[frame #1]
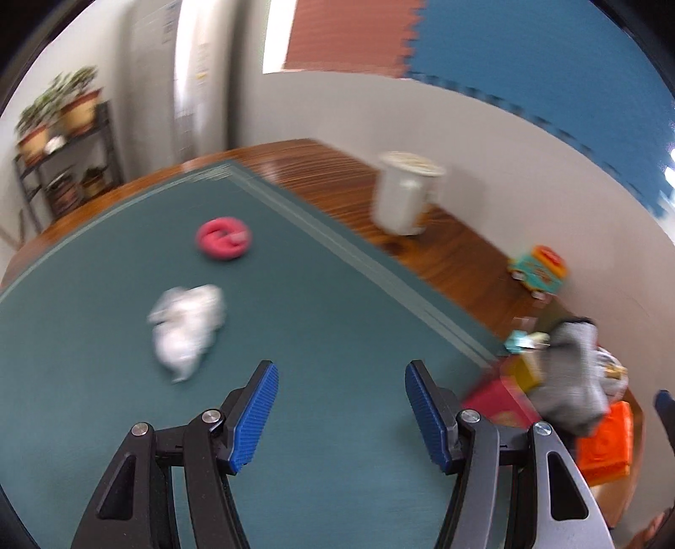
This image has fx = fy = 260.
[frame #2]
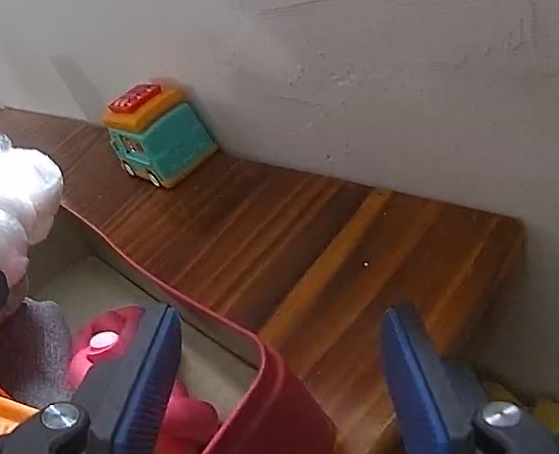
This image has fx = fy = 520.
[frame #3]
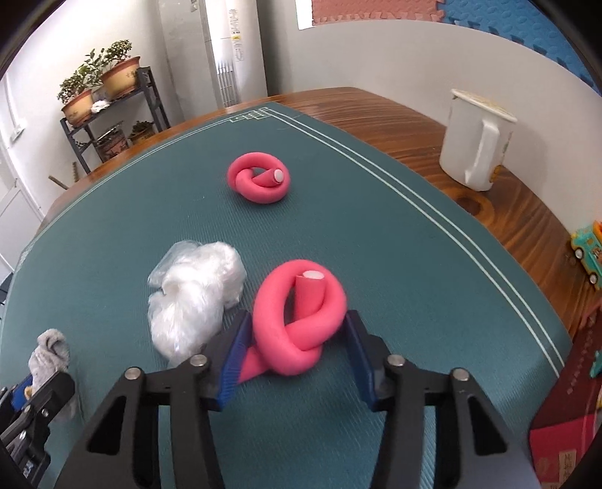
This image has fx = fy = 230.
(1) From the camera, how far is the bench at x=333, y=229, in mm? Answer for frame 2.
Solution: 274 mm
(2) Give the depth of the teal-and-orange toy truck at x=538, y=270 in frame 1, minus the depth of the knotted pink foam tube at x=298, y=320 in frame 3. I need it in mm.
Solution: 184 mm
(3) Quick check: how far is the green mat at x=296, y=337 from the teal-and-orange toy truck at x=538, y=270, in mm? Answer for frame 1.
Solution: 342 mm
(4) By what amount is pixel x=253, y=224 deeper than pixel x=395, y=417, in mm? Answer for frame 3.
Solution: 136 mm
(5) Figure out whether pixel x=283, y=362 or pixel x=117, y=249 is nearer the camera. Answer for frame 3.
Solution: pixel x=283, y=362
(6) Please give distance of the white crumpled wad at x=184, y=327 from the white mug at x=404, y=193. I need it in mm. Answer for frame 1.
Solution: 276 mm
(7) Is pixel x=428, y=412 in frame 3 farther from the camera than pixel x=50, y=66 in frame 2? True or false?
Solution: false
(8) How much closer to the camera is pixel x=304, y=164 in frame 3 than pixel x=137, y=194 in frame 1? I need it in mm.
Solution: 144 mm
